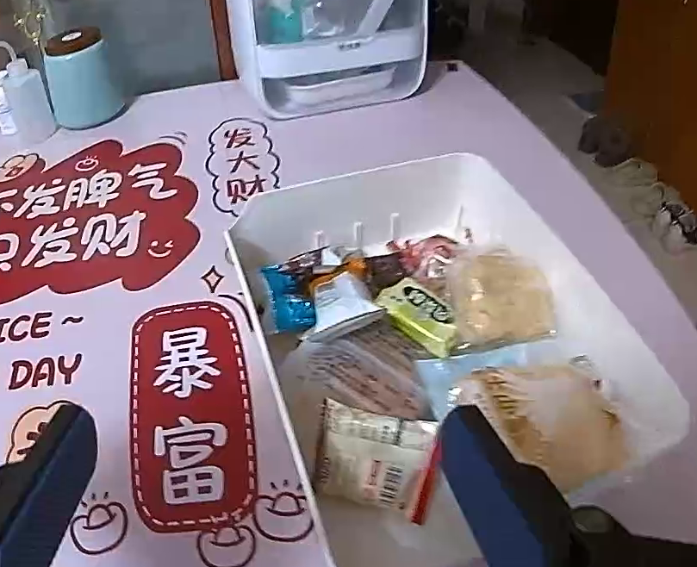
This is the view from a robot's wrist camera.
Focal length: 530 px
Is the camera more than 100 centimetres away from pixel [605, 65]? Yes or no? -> Yes
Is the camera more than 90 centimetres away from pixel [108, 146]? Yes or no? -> No
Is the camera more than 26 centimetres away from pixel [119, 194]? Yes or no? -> Yes
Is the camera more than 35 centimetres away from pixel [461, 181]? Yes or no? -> Yes
